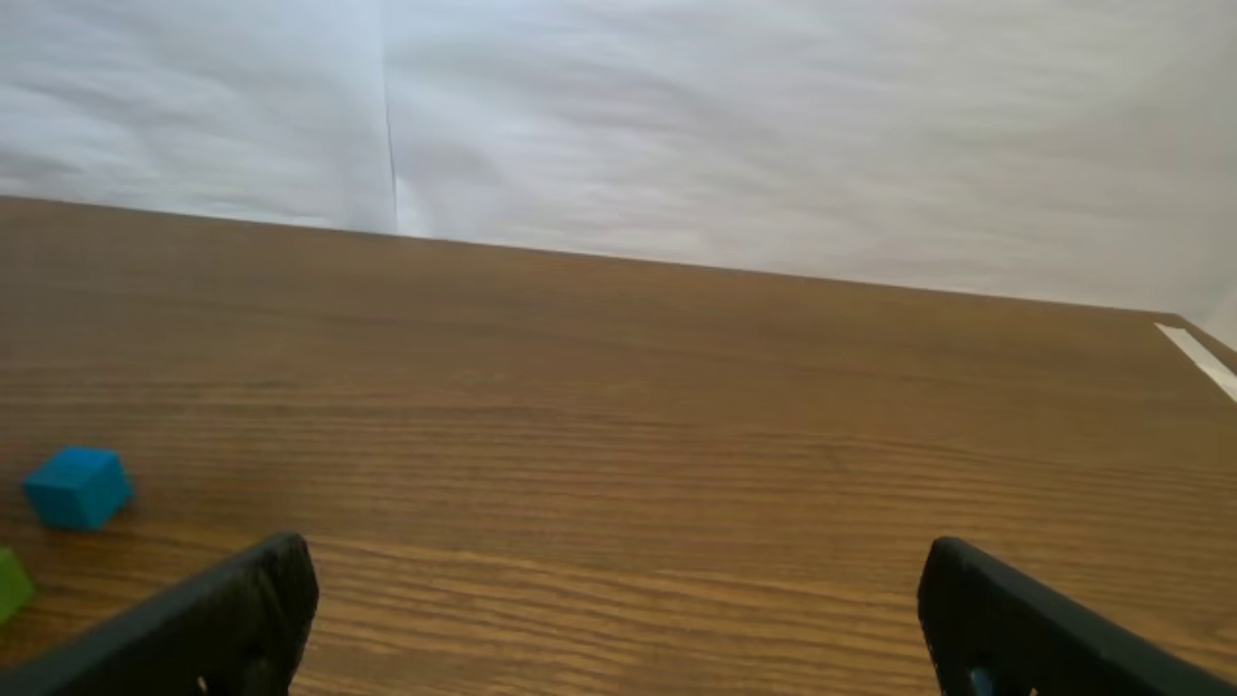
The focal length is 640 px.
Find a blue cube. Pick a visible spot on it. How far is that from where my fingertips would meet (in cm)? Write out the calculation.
Where the fingertips would meet: at (617, 549), depth ~ 9.9 cm
Blue cube: at (80, 490), depth ~ 29.1 cm
Forward = object depth - fingertip depth = 29.1 - 9.9 = 19.2 cm
Right of the fingertips ~ -24.8 cm
Down from the fingertips ~ 3.2 cm
Distance = sqrt(forward**2 + right**2 + down**2) = sqrt(19.2**2 + (-24.8)**2 + 3.2**2) = 31.5 cm
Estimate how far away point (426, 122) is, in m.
0.58
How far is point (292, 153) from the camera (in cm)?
60.2
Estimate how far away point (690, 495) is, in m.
0.36
